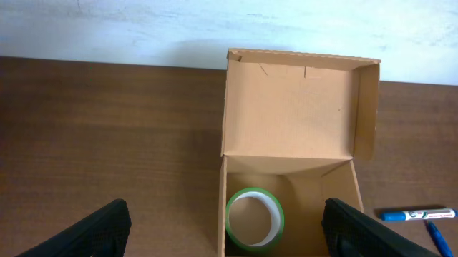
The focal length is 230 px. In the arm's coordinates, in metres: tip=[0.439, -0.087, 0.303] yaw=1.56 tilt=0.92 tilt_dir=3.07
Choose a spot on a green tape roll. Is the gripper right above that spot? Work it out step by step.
Green tape roll: at (255, 193)
Going straight down, the gripper lands at: (212, 235)
Error right in the picture ≈ 0.063 m
Error up in the picture ≈ 0.062 m
Picture right, in the arm's axes = (cos(yaw), sin(yaw)) = (cos(1.56), sin(1.56)) = (0.011, 1.000)
Picture up, in the arm's axes = (-sin(yaw), cos(yaw)) = (-1.000, 0.011)
Move = error right · picture right + error up · picture up = 0.063 · (0.011, 1.000) + 0.062 · (-1.000, 0.011) = (-0.061, 0.064) m
Goal = tip + move = (0.439, -0.087) + (-0.061, 0.064) = (0.378, -0.023) m
Length of the move = √((-0.061)² + 0.064²) = 0.088 m
Lined up (within 0.02 m)? 0.088 ≥ 0.02, so no
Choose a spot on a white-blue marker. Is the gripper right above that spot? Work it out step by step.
White-blue marker: at (398, 216)
Going straight down, the gripper lands at: (212, 235)
Error right in the picture ≈ 0.318 m
Error up in the picture ≈ 0.031 m
Picture right, in the arm's axes = (cos(yaw), sin(yaw)) = (cos(1.56), sin(1.56)) = (0.011, 1.000)
Picture up, in the arm's axes = (-sin(yaw), cos(yaw)) = (-1.000, 0.011)
Move = error right · picture right + error up · picture up = 0.318 · (0.011, 1.000) + 0.031 · (-1.000, 0.011) = (-0.028, 0.318) m
Goal = tip + move = (0.439, -0.087) + (-0.028, 0.318) = (0.411, 0.231) m
Length of the move = √((-0.028)² + 0.318²) = 0.319 m
Lined up (within 0.02 m)? 0.319 ≥ 0.02, so no
